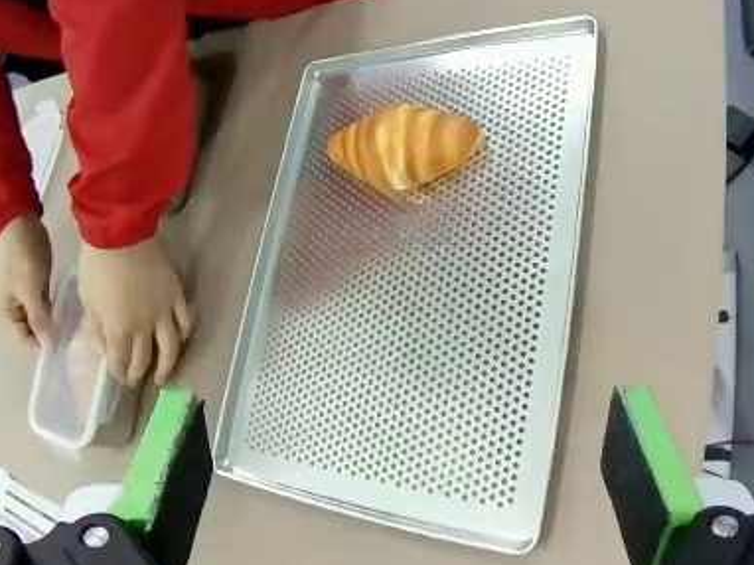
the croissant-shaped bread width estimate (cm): 6.7
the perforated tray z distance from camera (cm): 53.6
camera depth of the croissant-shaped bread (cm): 56.3
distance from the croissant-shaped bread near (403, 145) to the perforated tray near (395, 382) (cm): 18.5
